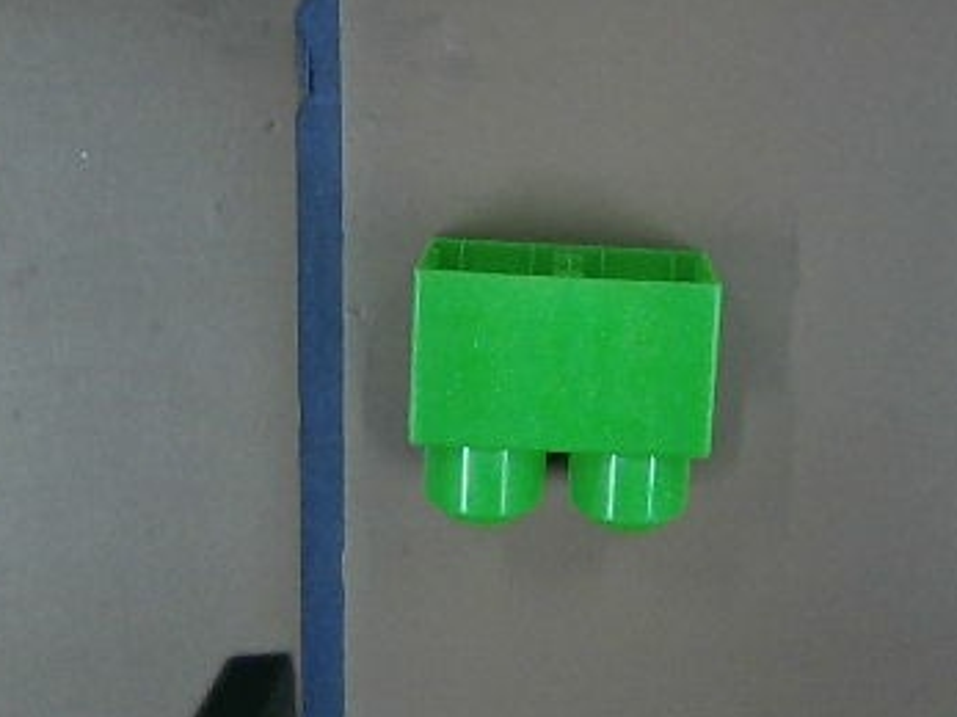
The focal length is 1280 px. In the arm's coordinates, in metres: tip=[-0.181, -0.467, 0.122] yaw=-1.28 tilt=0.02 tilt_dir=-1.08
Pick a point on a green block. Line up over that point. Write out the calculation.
Green block: at (552, 346)
Going straight down, the gripper lands at: (633, 442)
Error right in the picture ~ -0.016 m
Error up in the picture ~ 0.021 m
Picture right, in the arm's axes = (cos(yaw), sin(yaw)) = (cos(-1.28), sin(-1.28)) = (0.287, -0.958)
Picture up, in the arm's axes = (-sin(yaw), cos(yaw)) = (0.958, 0.287)
Move = error right * picture right + error up * picture up = -0.016 * (0.287, -0.958) + 0.021 * (0.958, 0.287) = (0.016, 0.021) m
New position = tip + move = (-0.181, -0.467) + (0.016, 0.021) = (-0.165, -0.446) m
Distance to move = sqrt(0.016**2 + 0.021**2) = 0.026 m
Lined up before the move (within 0.02 m)? 0.026 >= 0.02, so no
